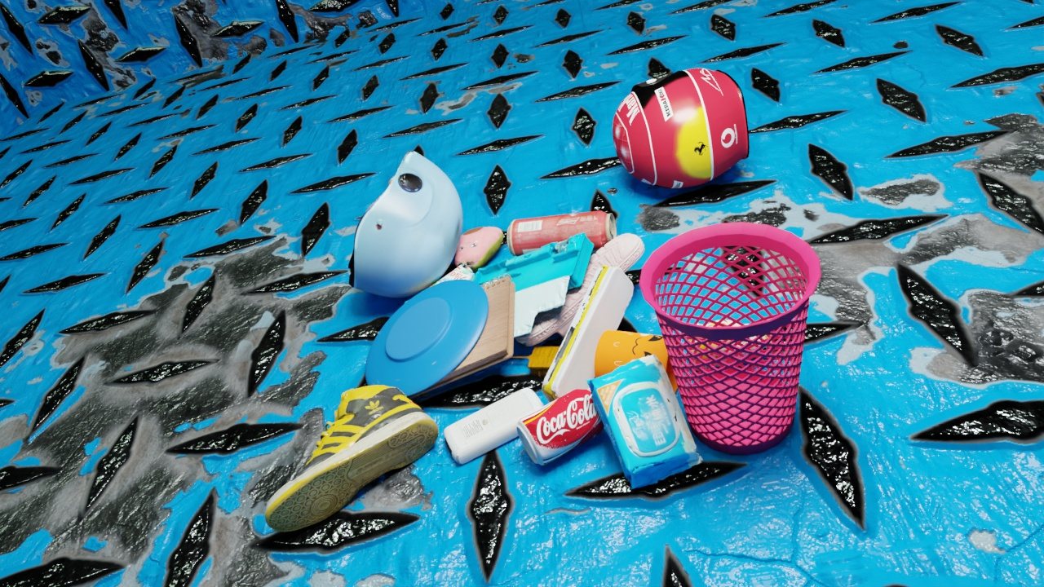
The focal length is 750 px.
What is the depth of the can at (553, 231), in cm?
120.1
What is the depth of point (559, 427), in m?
0.906
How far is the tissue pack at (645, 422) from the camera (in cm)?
88.5
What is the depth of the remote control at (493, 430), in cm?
99.4
